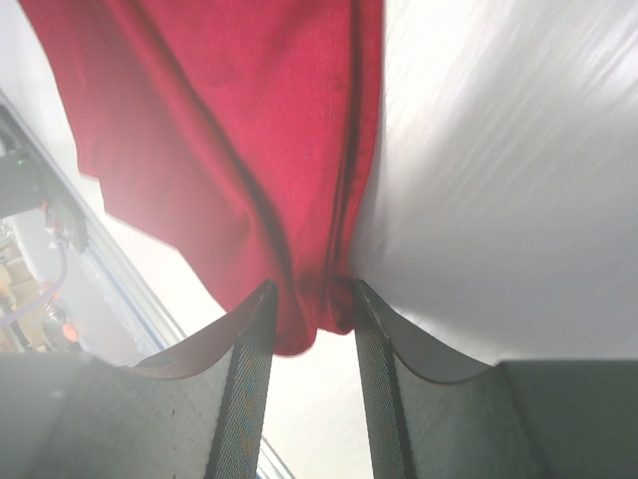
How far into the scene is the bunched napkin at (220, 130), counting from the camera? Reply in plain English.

17cm.

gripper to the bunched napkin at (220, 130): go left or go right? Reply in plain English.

Confirmed: left.

